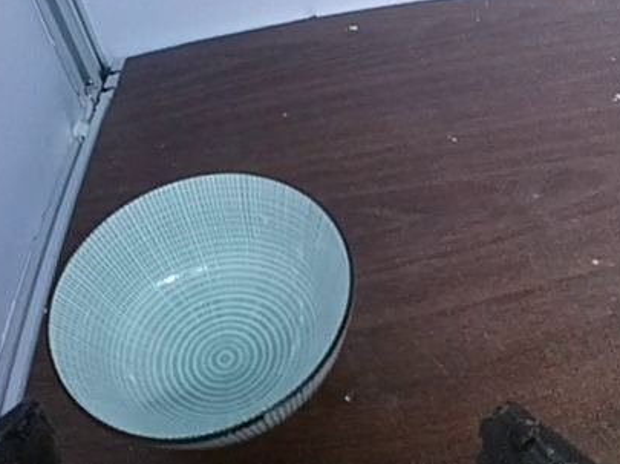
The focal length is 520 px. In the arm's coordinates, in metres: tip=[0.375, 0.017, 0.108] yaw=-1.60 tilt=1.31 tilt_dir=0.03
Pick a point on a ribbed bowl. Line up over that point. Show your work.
Ribbed bowl: at (199, 313)
Going straight down, the gripper lands: below the image
Offset right in the image ≈ -0.043 m
Offset up in the image ≈ 0.084 m
Image right, in the arm's axes = (cos(yaw), sin(yaw)) = (cos(-1.60), sin(-1.60)) = (-0.029, -1.000)
Image up, in the arm's axes = (-sin(yaw), cos(yaw)) = (1.000, -0.029)
Move = offset right * image right + offset up * image up = -0.043 * (-0.029, -1.000) + 0.084 * (1.000, -0.029) = (0.085, 0.041) m
New position = tip + move = (0.375, 0.017) + (0.085, 0.041) = (0.460, 0.058) m
Length of the move = sqrt(0.085^2 + 0.041^2) = 0.094 m
Lined up already (within 0.02 m)? 0.094 >= 0.02, so no
